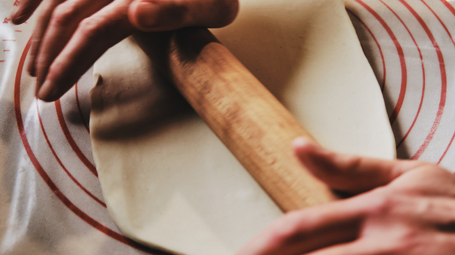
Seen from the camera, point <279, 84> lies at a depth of 43 centimeters.
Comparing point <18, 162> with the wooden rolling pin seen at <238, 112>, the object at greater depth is point <18, 162>.
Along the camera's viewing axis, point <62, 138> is 46 centimeters out.
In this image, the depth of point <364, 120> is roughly 39 centimeters.
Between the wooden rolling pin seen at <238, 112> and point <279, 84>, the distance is 10 centimeters.
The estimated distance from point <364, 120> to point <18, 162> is 35 centimeters.
